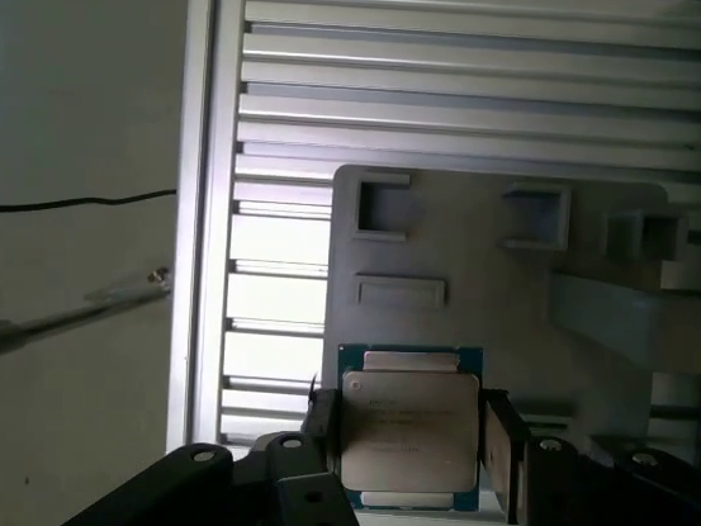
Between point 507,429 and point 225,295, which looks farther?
point 225,295

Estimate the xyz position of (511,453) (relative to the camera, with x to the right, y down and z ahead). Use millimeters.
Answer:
(40, 47, 122)

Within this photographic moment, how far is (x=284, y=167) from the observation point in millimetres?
334

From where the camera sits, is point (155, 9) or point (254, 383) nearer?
point (254, 383)

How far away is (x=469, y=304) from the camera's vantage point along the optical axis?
324mm

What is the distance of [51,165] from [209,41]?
107.1 centimetres

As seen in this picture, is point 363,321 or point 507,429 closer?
point 507,429

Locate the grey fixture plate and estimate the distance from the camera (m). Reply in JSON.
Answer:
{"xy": [470, 312], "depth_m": 0.324}

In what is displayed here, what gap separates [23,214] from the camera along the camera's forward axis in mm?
1213

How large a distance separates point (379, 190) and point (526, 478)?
0.239 meters

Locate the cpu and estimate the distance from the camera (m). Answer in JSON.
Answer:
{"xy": [410, 436], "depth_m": 0.156}

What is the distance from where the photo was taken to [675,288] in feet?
1.058

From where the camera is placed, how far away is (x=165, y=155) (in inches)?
46.53

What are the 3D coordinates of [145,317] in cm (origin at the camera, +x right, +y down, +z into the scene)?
(-48.0, 12.7, 119.1)

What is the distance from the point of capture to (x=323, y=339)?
331mm

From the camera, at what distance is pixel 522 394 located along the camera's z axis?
1.070 feet

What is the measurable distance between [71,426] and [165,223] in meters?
0.536

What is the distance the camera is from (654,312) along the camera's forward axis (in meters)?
0.186

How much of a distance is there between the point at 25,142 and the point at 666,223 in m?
1.354
